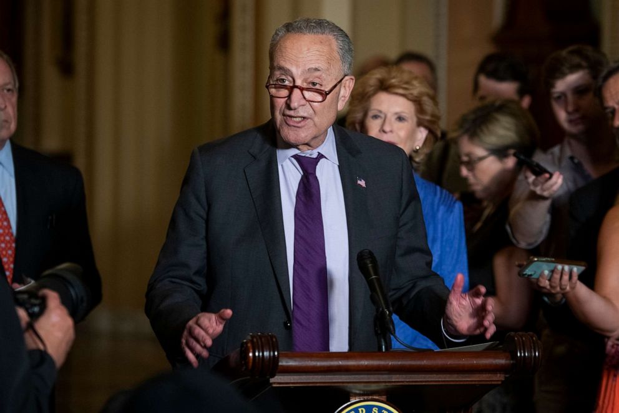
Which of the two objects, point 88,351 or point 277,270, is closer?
point 277,270

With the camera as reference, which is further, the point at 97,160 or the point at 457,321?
the point at 97,160

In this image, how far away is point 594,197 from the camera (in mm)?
6592

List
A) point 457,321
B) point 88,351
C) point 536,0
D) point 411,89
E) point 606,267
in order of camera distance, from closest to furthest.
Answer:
point 457,321, point 606,267, point 411,89, point 536,0, point 88,351

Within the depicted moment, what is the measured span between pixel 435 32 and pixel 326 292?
27.9 feet

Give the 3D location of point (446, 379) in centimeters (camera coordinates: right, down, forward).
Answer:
(33, 41, 418)

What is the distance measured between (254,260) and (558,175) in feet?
6.12

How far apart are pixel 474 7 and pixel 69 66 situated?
6.29 meters

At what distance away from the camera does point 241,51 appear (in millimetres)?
13452

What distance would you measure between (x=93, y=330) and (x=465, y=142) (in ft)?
33.4

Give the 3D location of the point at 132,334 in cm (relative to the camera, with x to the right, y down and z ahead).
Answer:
(-171, 123, 1697)

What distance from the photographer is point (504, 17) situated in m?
12.9

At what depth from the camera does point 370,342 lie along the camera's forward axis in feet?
16.9

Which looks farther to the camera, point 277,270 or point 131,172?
point 131,172

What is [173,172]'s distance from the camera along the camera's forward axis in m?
17.0

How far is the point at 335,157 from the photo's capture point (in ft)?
17.6

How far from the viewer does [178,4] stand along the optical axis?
17265mm

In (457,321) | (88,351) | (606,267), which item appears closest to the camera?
(457,321)

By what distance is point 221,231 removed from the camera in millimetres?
5055

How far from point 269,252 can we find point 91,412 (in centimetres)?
665

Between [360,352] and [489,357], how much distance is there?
349mm

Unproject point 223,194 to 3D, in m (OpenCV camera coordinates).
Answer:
(-0.25, -0.04, 5.12)

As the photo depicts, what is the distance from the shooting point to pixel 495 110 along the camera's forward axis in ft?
25.2
